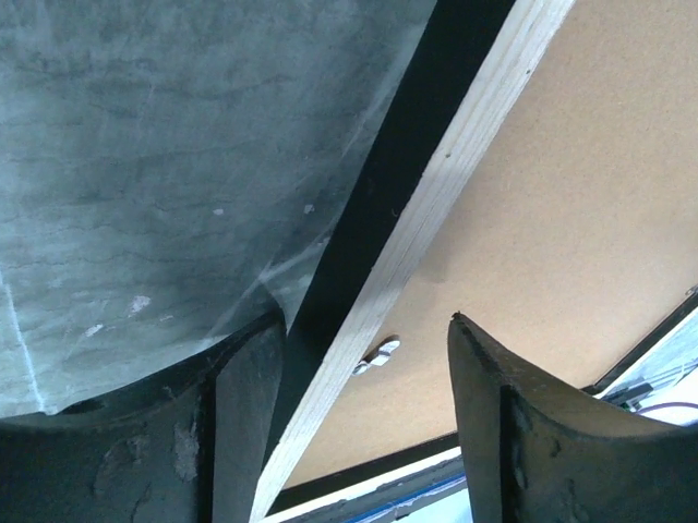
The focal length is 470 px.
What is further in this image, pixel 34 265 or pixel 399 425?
pixel 399 425

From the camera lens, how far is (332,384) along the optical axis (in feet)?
0.515

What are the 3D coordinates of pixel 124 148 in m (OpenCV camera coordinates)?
(-0.043, -0.022, 0.094)

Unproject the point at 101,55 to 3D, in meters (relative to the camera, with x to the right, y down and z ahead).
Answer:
(-0.041, -0.034, 0.081)

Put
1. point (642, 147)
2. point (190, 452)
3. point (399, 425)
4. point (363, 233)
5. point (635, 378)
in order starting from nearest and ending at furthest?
point (190, 452), point (363, 233), point (642, 147), point (399, 425), point (635, 378)

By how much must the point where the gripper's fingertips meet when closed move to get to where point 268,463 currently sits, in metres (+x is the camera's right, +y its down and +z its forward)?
(-0.034, 0.058, 0.029)

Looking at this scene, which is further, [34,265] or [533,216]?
[533,216]

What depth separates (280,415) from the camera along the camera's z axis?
0.165 meters

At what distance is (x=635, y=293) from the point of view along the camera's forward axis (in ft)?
0.879

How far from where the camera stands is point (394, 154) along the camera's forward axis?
0.372 ft

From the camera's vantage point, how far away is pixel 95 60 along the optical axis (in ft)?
0.266

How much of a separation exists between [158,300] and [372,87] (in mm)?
76

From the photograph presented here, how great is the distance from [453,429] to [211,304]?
21.5cm

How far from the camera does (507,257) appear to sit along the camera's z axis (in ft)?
0.561

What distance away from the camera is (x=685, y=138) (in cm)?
16.6

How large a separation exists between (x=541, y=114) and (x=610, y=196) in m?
0.069

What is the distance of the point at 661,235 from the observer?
22.2 cm

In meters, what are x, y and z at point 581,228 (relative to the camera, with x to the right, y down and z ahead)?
(0.092, -0.013, 0.180)

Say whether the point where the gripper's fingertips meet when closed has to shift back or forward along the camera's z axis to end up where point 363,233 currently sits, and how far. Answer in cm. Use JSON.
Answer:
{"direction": "back", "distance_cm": 2.5}

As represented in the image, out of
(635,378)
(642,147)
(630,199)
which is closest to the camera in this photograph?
(642,147)

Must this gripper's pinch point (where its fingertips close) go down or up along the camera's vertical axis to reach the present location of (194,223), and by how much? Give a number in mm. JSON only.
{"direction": "up", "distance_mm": 27}

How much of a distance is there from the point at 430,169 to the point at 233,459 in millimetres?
77

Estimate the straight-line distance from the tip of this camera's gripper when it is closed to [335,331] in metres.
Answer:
0.014

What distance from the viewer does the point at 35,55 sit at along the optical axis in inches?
3.05

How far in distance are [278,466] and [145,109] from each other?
144 millimetres

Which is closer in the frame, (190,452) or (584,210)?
(190,452)

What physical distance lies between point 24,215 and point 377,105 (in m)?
0.076
